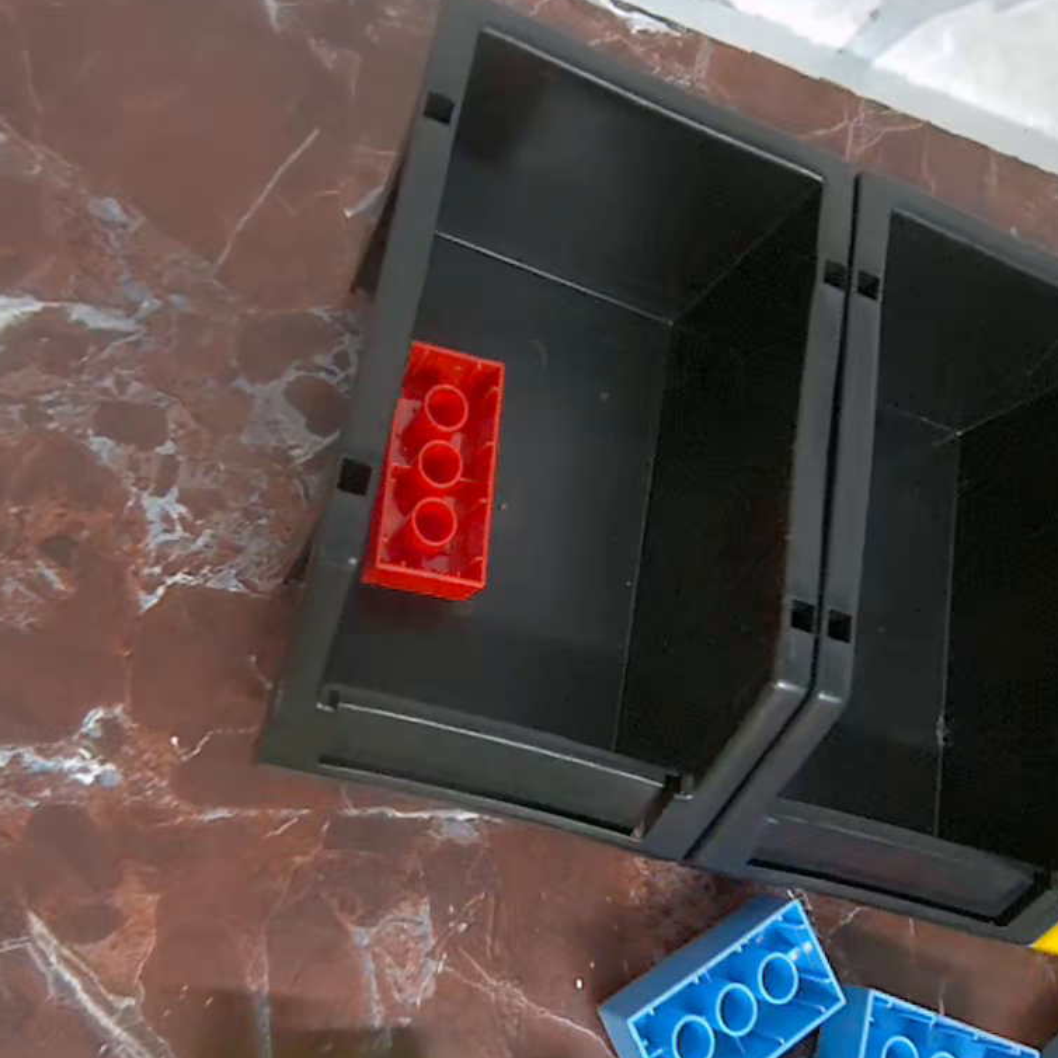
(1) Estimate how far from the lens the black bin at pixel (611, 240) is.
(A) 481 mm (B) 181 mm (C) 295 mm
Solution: C
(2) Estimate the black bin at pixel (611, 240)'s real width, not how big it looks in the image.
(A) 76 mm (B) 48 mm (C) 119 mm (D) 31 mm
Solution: C
